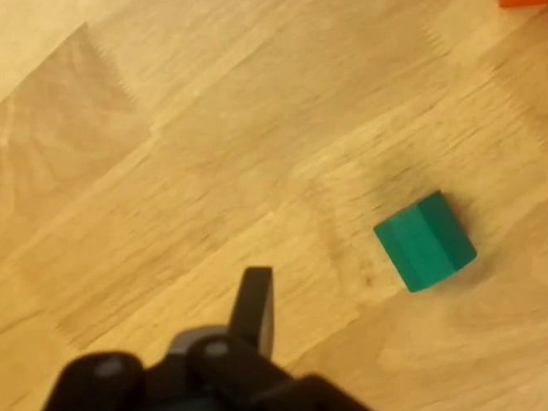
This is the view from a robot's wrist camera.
(1) The point at (306, 203) and the green hexagonal wooden-looking block at (423, 244): distance?
Solution: 0.078 metres
(2) Range to the point at (451, 149)?
Solution: 0.306 metres
(3) Please determine whether the point at (396, 28) is closer to the camera than the point at (18, 90).
Solution: yes
(4) Could you estimate how far the green hexagonal wooden-looking block at (423, 244) is from the camera?
Solution: 0.278 metres
(5) What distance separates the point at (306, 203) from the camera?
Solution: 0.333 metres
